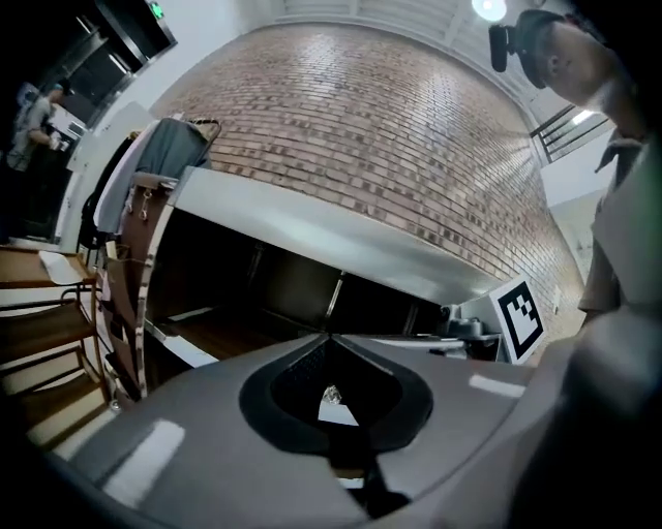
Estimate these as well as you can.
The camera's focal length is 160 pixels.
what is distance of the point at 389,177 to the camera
Its depth is about 0.740 m.
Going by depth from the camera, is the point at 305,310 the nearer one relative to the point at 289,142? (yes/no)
yes
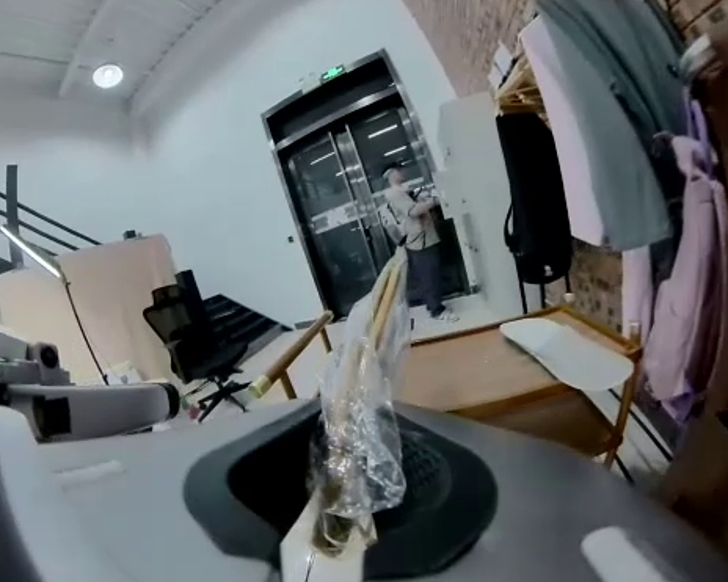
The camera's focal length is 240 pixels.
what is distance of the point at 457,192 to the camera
Its depth is about 1.851 m.
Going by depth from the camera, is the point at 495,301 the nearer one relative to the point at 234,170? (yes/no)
yes
